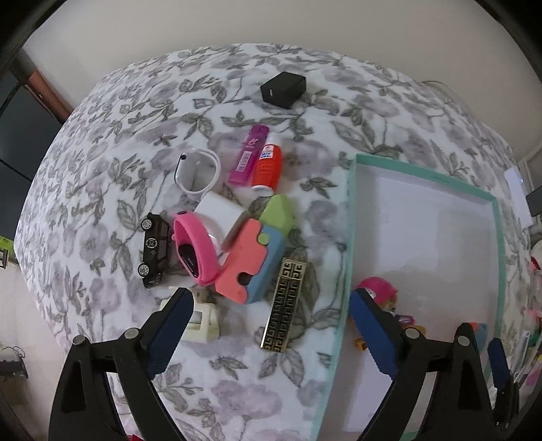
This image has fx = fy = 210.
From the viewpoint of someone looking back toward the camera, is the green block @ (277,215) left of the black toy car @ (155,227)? yes
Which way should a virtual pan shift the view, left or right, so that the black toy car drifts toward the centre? left
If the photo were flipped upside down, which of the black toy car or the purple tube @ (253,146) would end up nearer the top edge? the black toy car
